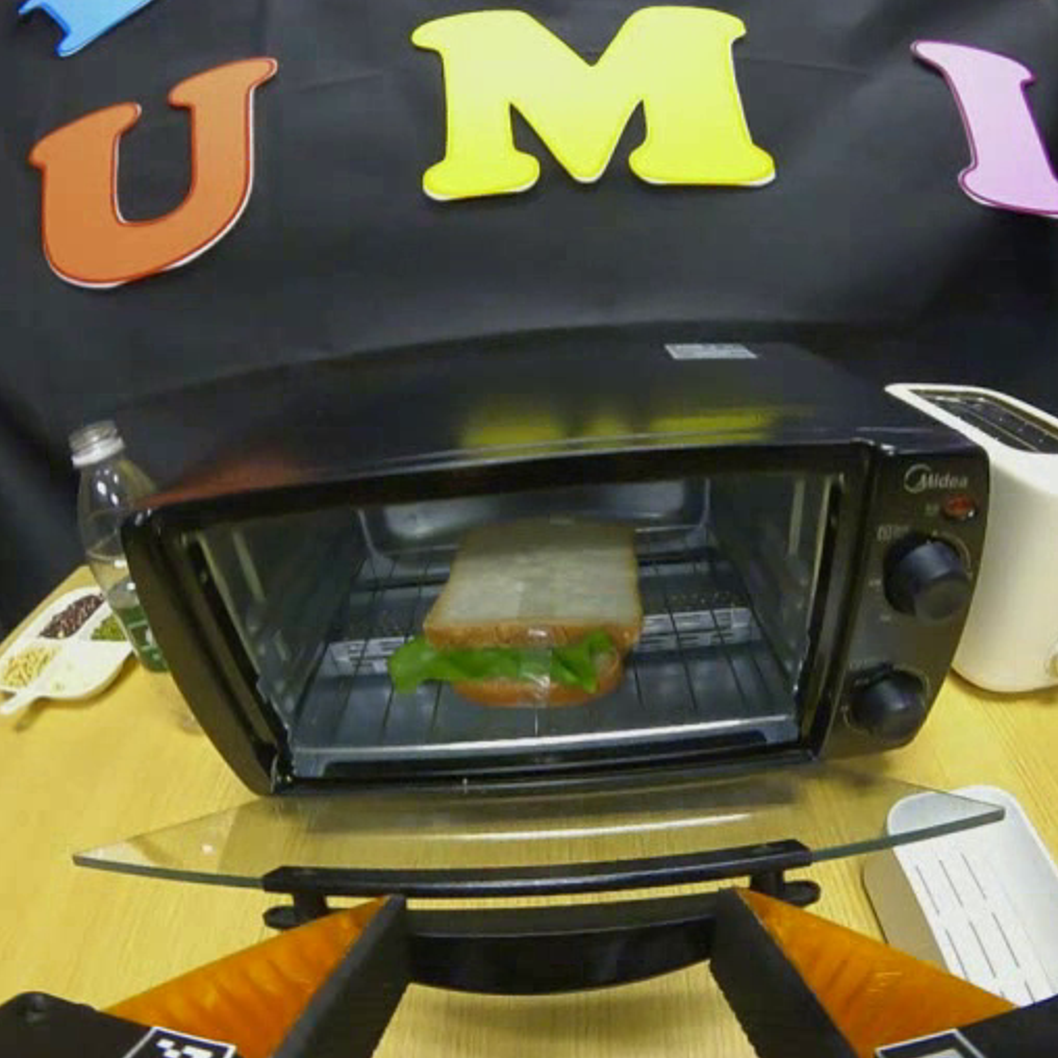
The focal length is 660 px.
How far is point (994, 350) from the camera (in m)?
0.563
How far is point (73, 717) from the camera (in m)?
0.387
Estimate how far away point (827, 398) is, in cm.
25.0
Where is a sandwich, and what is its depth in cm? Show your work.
Location: (532, 623)
Edges: (430, 613), (640, 613)
Span in the image = 640 - 430 = 210 px
Actual span ≈ 10.0 cm
Distance = focal length · actual span / span in the image = 660 · 10.0 / 210 = 31.4 cm
